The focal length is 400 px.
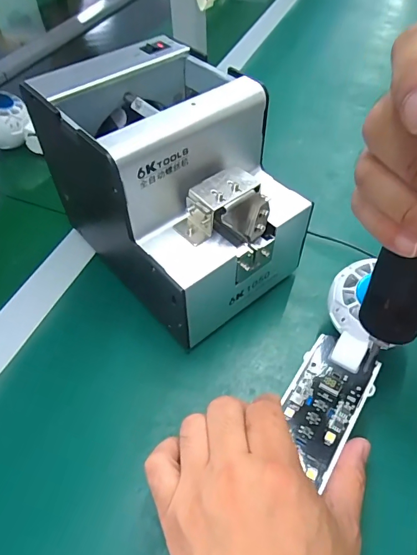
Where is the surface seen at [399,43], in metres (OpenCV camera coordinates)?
(0.070, -0.086, 0.148)

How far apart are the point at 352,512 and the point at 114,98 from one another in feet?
1.010

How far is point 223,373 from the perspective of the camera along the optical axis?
298 millimetres

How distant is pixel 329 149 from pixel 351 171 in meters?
0.048

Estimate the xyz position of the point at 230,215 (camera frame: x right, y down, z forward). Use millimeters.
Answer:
(14, -40, 262)

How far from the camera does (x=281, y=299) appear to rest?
13.49 inches

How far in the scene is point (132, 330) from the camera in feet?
1.089

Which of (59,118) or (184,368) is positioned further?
(184,368)

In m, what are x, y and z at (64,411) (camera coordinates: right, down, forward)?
(-0.108, 0.100, 0.300)

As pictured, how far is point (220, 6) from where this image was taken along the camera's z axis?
953mm

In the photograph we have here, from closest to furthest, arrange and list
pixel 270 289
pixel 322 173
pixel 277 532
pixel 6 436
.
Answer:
pixel 277 532, pixel 6 436, pixel 270 289, pixel 322 173

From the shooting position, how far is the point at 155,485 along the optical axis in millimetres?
209

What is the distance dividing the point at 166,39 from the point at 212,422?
0.284 metres

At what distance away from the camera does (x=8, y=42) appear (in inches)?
43.80

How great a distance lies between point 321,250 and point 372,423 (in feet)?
0.530

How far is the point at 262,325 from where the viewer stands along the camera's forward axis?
0.323m

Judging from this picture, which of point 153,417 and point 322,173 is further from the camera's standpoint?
point 322,173

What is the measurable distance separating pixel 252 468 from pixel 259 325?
5.74 inches

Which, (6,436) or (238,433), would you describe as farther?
(6,436)

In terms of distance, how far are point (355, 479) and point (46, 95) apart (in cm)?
30.2

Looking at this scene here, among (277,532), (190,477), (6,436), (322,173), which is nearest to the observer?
(277,532)

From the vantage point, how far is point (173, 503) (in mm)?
201

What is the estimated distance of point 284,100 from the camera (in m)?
0.530
